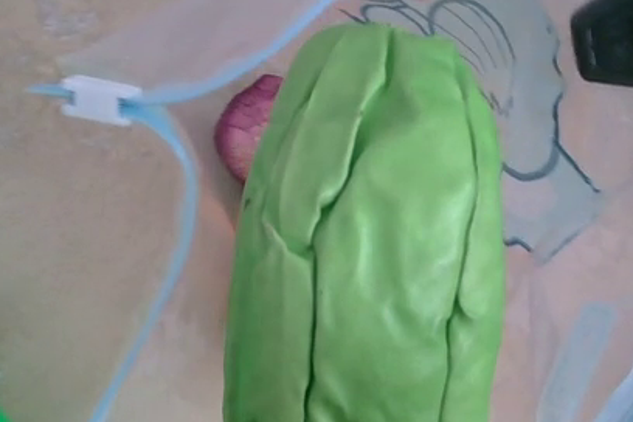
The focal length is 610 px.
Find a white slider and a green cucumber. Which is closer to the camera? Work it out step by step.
White slider: at (96, 101), depth ≈ 35.4 cm
Green cucumber: at (363, 331), depth ≈ 7.2 cm
Compare the depths: 7.2 < 35.4
Answer: green cucumber
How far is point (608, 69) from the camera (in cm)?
13.5
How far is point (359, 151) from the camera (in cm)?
7.1
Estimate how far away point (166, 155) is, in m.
0.359
